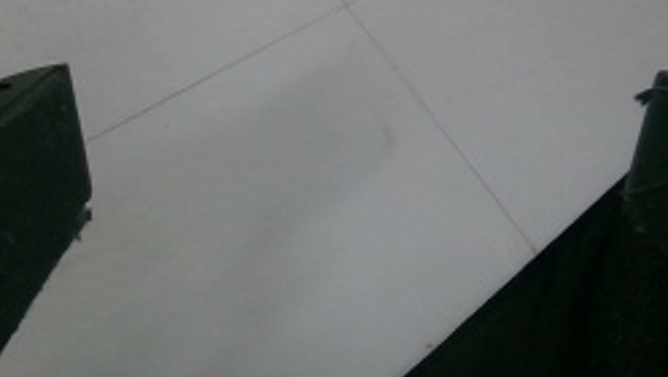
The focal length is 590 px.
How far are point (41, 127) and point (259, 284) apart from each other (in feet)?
0.33

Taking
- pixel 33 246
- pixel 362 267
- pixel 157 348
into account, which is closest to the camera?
pixel 33 246

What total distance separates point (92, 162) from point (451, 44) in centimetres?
13.1

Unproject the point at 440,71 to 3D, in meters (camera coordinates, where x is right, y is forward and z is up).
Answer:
(0.038, 0.209, 0.042)

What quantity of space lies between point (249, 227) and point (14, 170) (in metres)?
0.10

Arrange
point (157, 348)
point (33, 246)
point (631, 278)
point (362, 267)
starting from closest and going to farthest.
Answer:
point (33, 246)
point (157, 348)
point (362, 267)
point (631, 278)

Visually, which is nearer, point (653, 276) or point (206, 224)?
point (206, 224)

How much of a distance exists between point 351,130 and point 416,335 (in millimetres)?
67

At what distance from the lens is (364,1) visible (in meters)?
0.21

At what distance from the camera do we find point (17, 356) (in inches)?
5.79

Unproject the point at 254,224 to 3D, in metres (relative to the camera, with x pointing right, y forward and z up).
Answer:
(-0.024, 0.174, -0.011)

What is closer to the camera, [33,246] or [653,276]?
[33,246]

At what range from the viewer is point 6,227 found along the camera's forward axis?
7.2cm

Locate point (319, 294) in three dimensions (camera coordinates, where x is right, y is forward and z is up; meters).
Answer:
(-0.004, 0.173, -0.031)

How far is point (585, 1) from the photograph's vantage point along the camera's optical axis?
0.24 m

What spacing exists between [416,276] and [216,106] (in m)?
0.08

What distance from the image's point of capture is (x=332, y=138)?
18.9 cm

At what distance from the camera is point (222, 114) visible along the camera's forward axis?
0.594 ft

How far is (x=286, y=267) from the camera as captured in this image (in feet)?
0.57

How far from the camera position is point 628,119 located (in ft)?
0.74

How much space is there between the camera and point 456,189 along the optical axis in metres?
0.20

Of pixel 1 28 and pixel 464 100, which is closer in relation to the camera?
pixel 1 28

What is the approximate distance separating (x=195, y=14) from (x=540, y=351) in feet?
0.51
